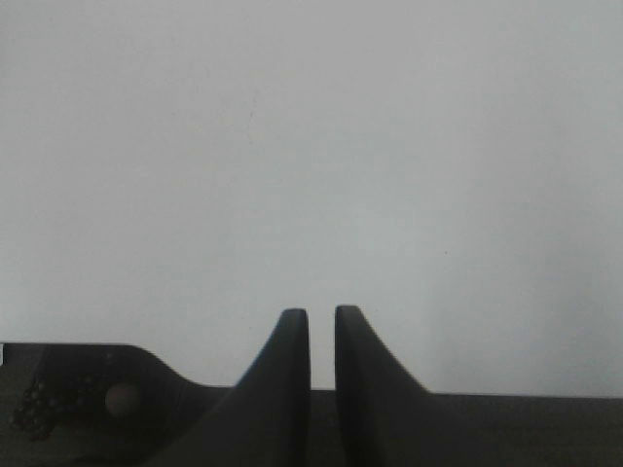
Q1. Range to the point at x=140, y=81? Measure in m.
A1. Approx. 0.377 m.

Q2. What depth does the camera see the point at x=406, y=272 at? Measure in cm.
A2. Approx. 31.3 cm.

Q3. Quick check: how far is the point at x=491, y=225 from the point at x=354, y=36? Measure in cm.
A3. Approx. 17.5 cm.

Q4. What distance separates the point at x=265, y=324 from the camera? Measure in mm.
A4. Approx. 311 mm.

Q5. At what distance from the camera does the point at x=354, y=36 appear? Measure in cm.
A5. Approx. 37.3 cm.

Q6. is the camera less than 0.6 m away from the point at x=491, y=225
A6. Yes.

